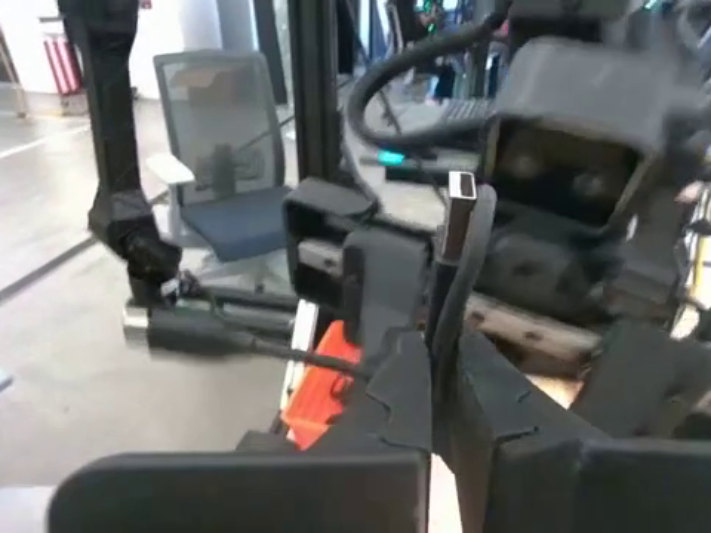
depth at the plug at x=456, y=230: 9 cm
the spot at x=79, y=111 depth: 508 cm
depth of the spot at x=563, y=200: 15 cm
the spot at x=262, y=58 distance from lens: 205 cm
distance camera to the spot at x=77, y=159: 391 cm
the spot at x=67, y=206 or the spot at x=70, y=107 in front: the spot at x=67, y=206
